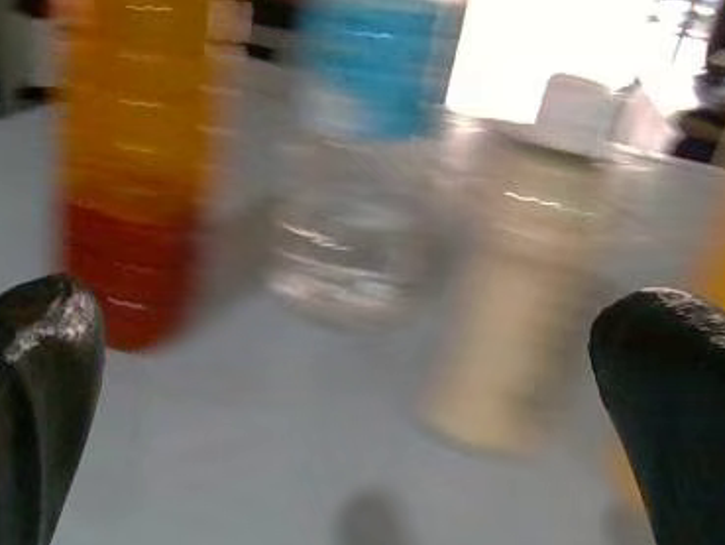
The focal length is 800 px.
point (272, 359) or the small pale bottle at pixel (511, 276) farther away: Point (272, 359)
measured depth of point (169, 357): 31 cm
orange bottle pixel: (134, 77)
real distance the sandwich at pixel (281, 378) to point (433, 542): Not found
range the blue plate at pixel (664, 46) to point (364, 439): Not visible
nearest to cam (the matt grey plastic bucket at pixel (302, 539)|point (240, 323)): No matt grey plastic bucket in view
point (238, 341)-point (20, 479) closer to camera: Point (20, 479)
